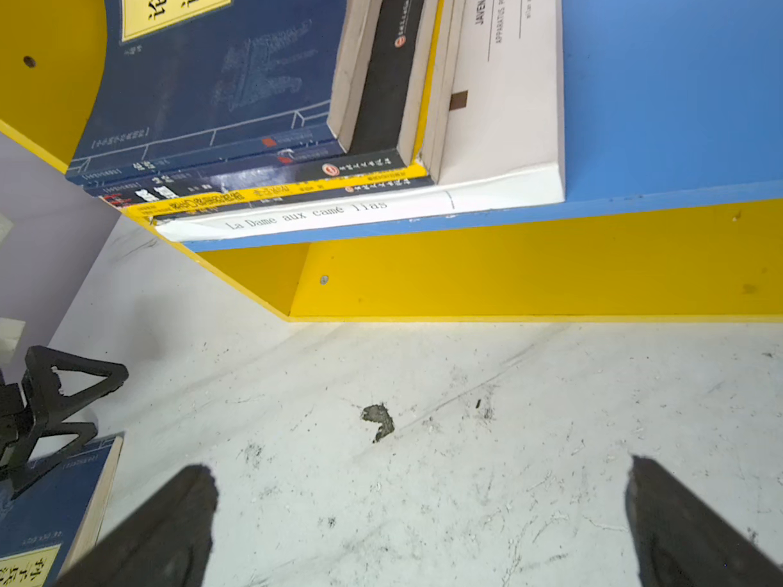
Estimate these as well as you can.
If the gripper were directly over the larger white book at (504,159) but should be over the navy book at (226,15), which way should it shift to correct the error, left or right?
Left.
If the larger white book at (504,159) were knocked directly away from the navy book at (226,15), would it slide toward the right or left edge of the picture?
Right.
